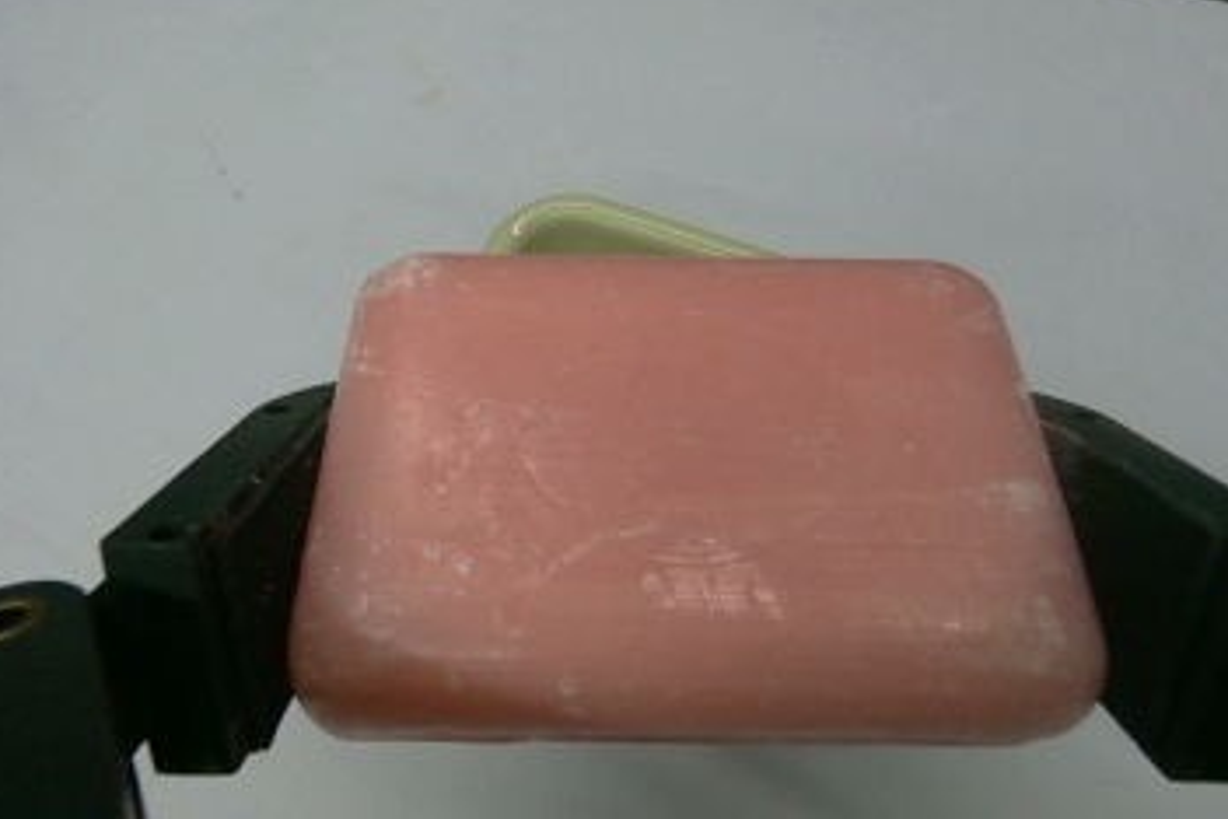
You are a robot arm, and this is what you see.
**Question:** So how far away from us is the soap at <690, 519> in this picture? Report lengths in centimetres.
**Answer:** Relative to the camera, the soap at <690, 519> sits at a depth of 7.1 cm.

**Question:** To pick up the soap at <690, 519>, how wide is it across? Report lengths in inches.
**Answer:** The span of the soap at <690, 519> from edge to edge is 1.9 in.

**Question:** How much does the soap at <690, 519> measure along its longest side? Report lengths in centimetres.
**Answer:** Lengthwise, the soap at <690, 519> comes in at around 7.2 cm.

